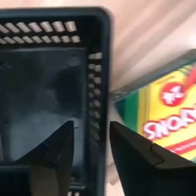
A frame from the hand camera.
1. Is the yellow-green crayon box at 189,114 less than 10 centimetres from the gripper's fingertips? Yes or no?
yes
